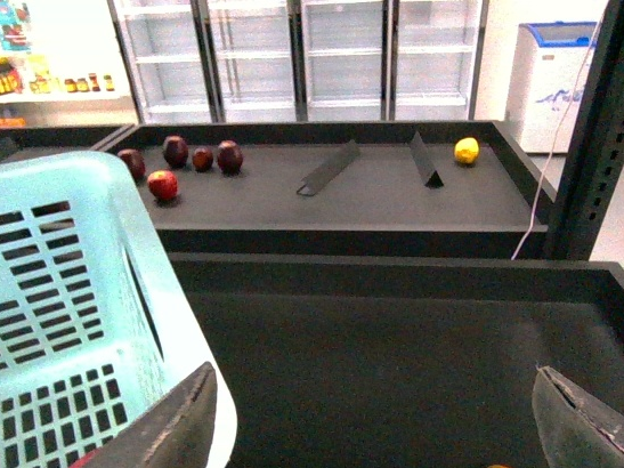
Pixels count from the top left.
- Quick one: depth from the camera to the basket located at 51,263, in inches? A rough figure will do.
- 15 in
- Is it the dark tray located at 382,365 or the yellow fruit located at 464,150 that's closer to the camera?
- The dark tray
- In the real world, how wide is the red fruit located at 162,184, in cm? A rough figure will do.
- 7 cm
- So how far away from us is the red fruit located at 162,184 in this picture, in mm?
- 1102 mm
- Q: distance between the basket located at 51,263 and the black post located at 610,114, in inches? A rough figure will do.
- 28 in
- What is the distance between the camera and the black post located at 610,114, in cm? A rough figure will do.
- 63 cm
